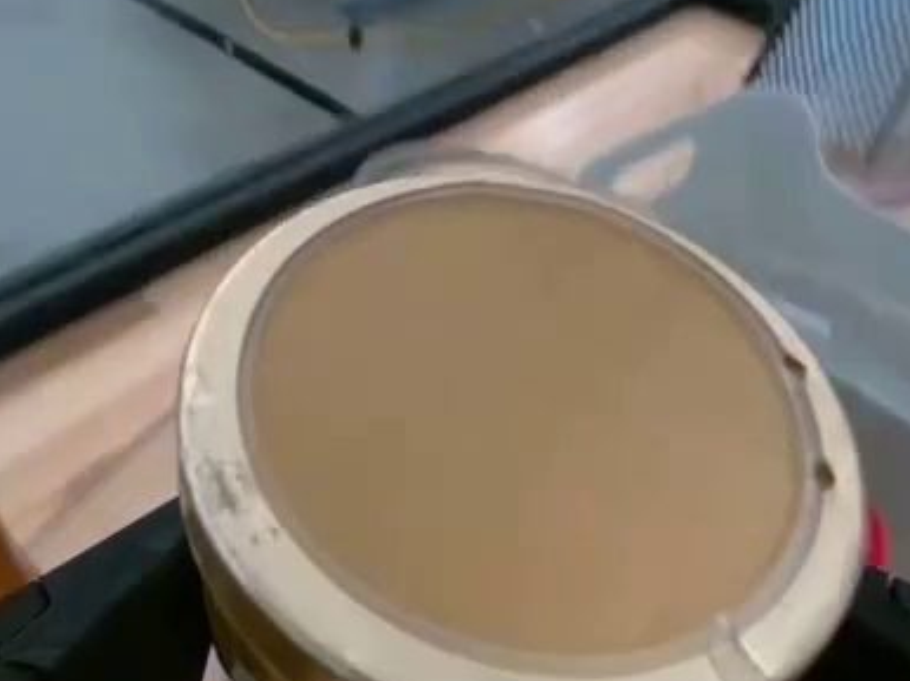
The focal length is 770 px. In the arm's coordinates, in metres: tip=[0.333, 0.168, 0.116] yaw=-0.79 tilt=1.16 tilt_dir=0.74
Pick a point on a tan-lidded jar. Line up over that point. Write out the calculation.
Tan-lidded jar: at (522, 467)
Going straight down, the gripper lands at: (444, 526)
Offset right in the picture ≈ -0.003 m
Offset up in the picture ≈ -0.028 m (measured parallel to the ground, though from here the point appears above the landing spot)
Picture right, in the arm's axes = (cos(yaw), sin(yaw)) = (cos(-0.79), sin(-0.79)) = (0.704, -0.710)
Picture up, in the arm's axes = (-sin(yaw), cos(yaw)) = (0.710, 0.704)
Move = offset right · picture right + offset up · picture up = -0.003 · (0.704, -0.710) + (-0.028) · (0.710, 0.704) = (-0.022, -0.018) m
New position = tip + move = (0.333, 0.168) + (-0.022, -0.018) = (0.311, 0.150) m
Length of the move = √((-0.022)² + (-0.018)²) = 0.028 m
Lined up before moving (within 0.02 m)? 0.028 ≥ 0.02, so no
